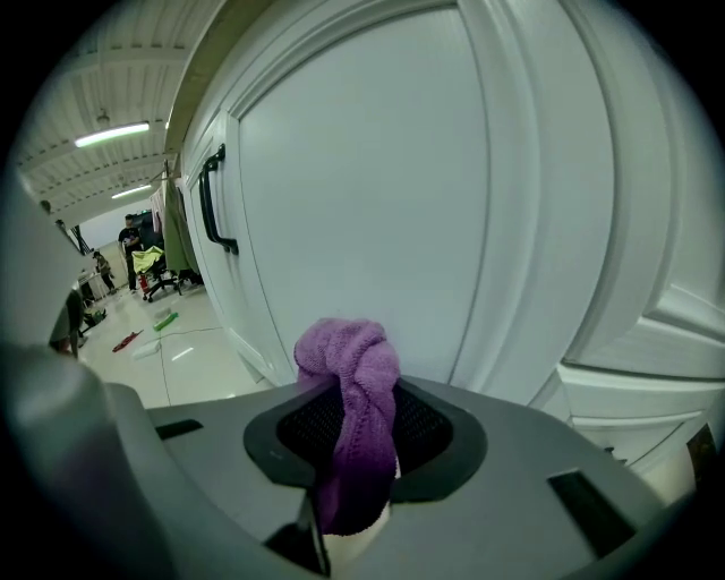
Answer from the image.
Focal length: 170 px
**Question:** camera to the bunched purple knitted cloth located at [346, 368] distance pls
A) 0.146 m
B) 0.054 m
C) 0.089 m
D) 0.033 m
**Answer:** C

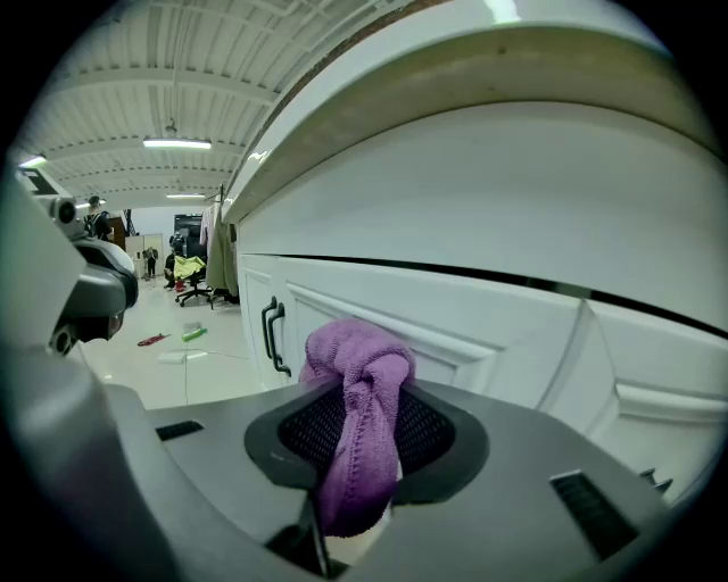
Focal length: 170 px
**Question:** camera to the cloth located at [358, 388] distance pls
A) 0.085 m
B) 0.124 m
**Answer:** A

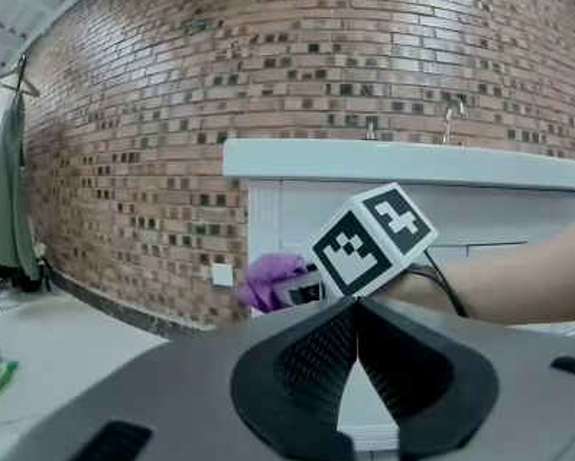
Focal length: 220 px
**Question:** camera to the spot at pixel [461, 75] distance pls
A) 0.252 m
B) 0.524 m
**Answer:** B

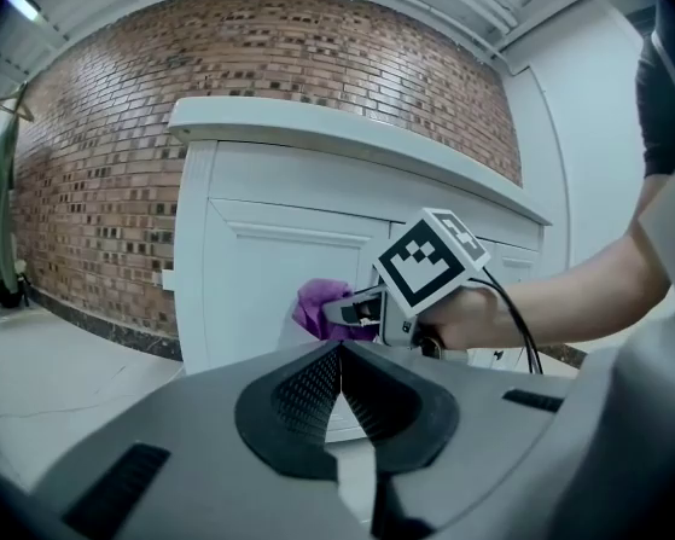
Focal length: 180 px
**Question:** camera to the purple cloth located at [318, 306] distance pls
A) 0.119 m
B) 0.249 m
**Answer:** B

